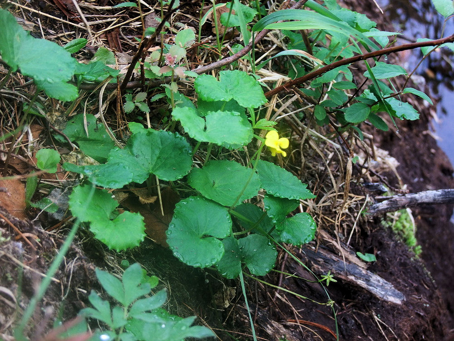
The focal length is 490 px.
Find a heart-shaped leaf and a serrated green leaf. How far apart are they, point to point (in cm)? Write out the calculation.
Heart-shaped leaf: at (199, 231), depth ≈ 24.8 cm
Serrated green leaf: at (155, 155), depth ≈ 25.9 cm
Difference in the image plane ≈ 4.6 cm
Depth difference = 25.9 − 24.8 = 1.1 cm
Distance = √(difference in the image plane² + depth difference²) = √(4.6² + 1.1²) = 4.7 cm
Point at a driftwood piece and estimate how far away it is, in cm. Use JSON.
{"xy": [350, 274], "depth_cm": 32.2}
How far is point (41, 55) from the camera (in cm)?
23.0
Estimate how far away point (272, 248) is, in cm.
27.0
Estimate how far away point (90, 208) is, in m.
0.227
